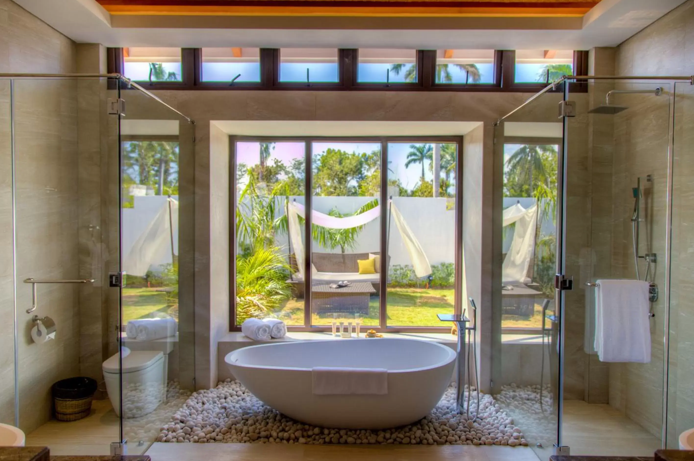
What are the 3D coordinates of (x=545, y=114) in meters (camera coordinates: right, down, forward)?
(1.27, -0.75, 2.95)

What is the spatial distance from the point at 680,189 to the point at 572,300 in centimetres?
94

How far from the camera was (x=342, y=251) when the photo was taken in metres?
4.56

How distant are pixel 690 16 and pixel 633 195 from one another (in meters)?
1.21

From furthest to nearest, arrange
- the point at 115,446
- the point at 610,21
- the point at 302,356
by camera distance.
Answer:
the point at 302,356, the point at 610,21, the point at 115,446

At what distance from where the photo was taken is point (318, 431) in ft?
10.8

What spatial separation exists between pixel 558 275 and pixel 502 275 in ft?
3.10

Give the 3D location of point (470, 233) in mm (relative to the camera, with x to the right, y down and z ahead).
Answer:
(1138, 32, 4225)

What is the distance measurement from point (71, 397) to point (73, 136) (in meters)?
1.64

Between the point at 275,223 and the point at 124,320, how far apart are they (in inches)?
75.3

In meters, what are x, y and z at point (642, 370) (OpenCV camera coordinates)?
(1.86, 0.88, 2.90)

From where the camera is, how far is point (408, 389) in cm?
315

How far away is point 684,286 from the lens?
2.84 meters

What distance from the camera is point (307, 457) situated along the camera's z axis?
9.87 feet

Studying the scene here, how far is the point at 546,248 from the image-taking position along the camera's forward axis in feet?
9.72

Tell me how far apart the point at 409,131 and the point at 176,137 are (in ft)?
6.73

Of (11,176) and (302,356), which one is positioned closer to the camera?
(11,176)

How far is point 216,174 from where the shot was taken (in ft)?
13.5

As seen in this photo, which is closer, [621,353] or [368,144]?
[621,353]

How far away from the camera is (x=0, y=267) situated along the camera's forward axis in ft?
9.05

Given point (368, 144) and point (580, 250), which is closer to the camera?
point (580, 250)

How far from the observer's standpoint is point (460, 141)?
446cm

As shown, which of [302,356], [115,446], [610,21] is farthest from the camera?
[302,356]
